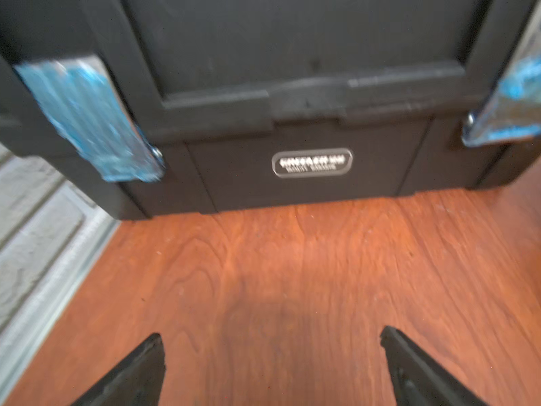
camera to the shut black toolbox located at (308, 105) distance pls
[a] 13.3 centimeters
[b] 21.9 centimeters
[a]

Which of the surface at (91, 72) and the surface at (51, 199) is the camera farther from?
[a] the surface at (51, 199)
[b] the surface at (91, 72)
[a]

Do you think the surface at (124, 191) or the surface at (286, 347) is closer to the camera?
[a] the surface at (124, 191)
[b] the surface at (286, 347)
[b]

